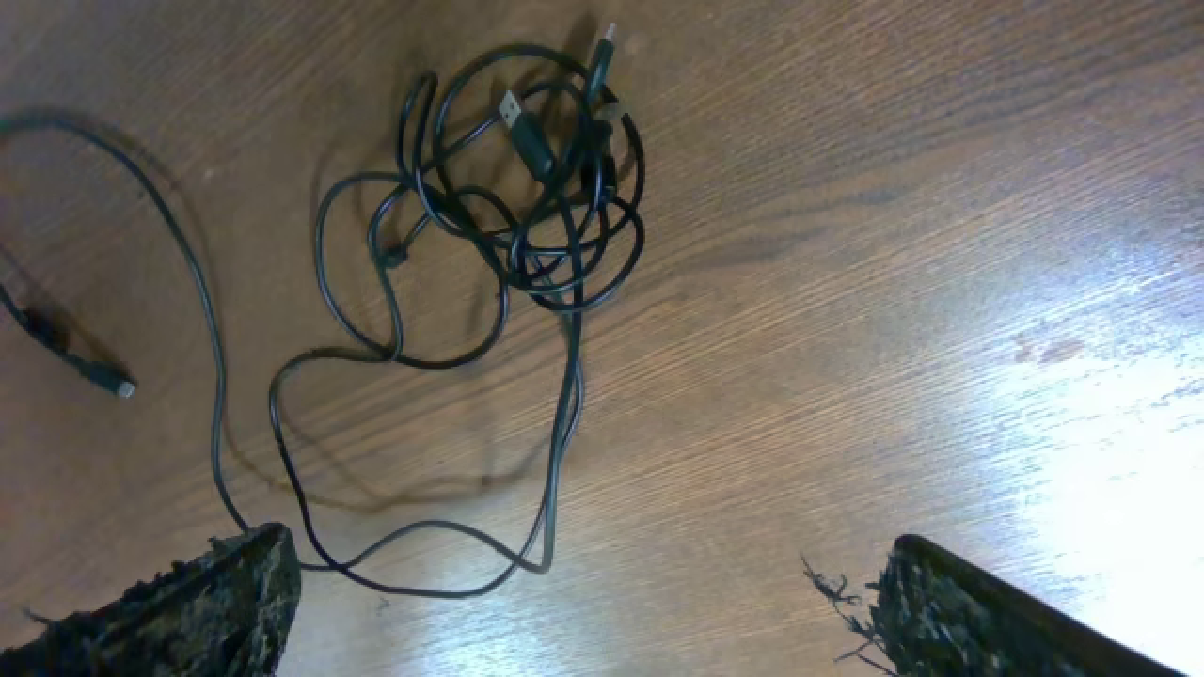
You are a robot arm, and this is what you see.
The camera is 27 centimeters above the table.
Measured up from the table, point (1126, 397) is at 0 centimeters.
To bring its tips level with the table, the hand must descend 19 centimeters.
